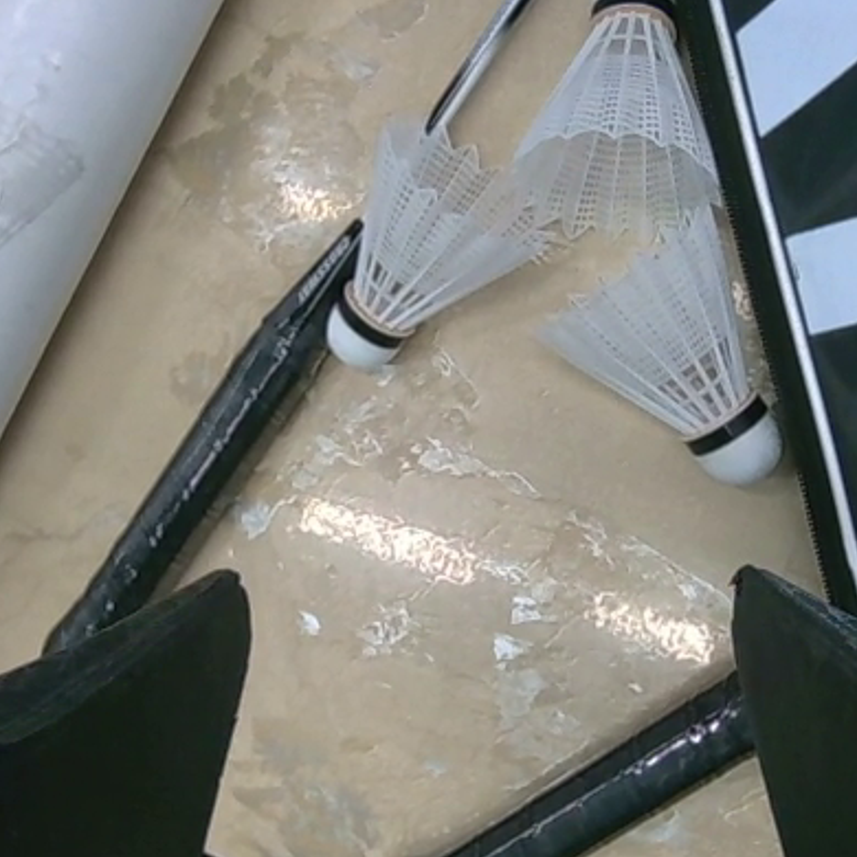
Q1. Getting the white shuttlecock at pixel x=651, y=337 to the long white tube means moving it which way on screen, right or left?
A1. Left

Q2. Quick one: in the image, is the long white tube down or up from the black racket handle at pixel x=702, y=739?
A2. Up

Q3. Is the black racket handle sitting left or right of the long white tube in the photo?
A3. Right

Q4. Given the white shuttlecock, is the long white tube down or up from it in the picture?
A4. Up

